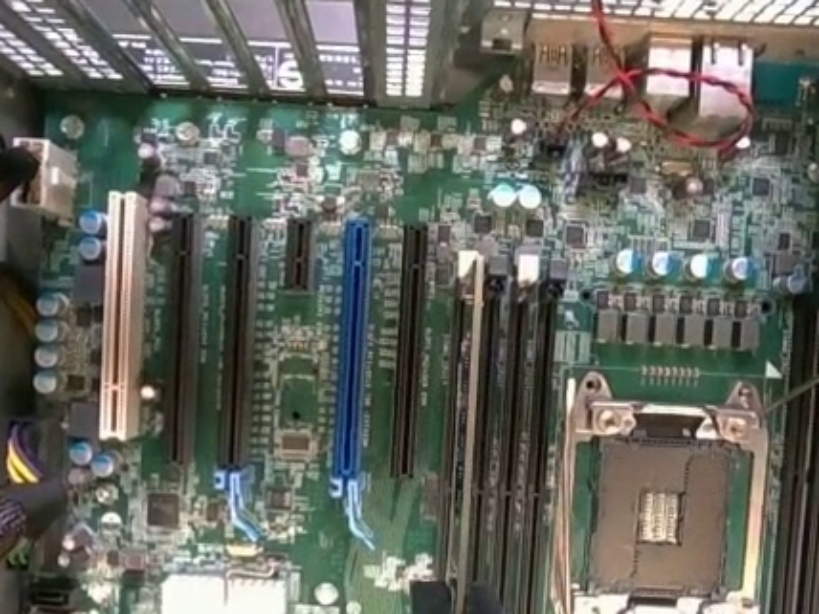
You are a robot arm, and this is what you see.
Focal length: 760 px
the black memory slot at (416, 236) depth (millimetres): 265
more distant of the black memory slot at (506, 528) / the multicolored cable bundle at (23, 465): black memory slot
